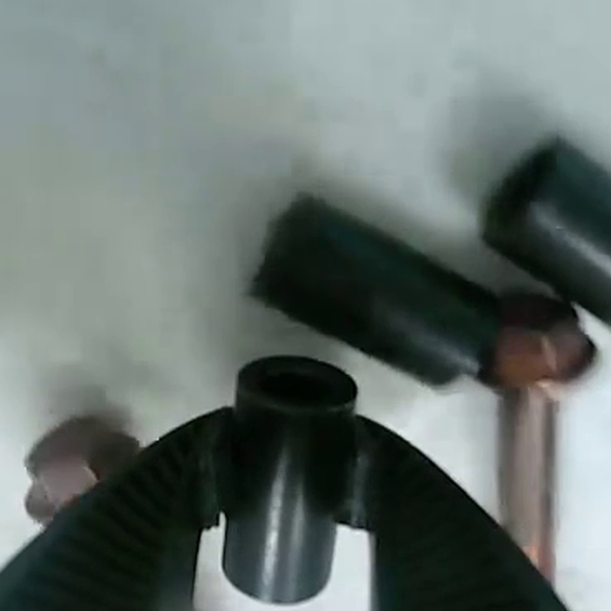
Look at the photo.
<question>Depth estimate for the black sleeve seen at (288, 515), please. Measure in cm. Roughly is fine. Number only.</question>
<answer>12</answer>
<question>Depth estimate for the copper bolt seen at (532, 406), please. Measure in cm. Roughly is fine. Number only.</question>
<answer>14</answer>
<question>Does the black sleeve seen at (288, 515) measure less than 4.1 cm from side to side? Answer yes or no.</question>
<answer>yes</answer>
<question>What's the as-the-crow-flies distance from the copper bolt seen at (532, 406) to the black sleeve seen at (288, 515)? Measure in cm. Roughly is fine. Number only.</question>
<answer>5</answer>
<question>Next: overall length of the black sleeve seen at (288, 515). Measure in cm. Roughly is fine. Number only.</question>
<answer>4</answer>
